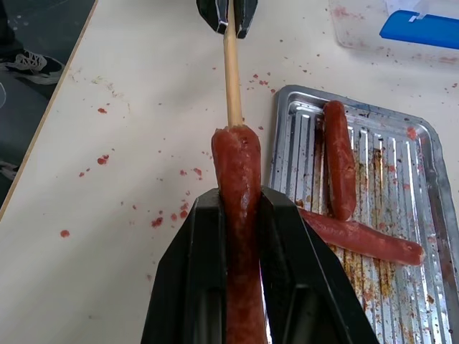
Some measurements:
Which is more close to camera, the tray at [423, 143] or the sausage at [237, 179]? The sausage
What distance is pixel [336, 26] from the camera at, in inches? About 10.9 inches
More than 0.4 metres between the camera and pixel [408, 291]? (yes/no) No
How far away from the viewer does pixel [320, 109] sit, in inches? About 9.0 inches
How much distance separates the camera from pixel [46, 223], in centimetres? About 16.2 centimetres
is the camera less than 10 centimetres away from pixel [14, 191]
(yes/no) No
